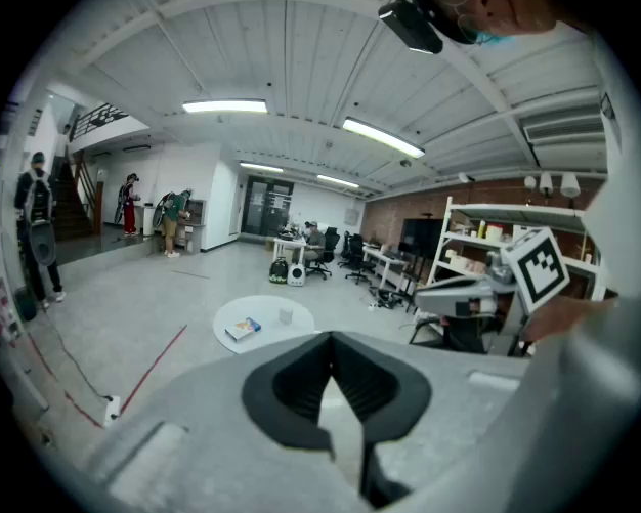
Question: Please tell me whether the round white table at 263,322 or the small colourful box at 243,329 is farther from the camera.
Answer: the round white table

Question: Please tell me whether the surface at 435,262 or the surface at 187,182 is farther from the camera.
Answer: the surface at 187,182

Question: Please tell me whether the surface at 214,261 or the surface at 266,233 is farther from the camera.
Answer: the surface at 266,233

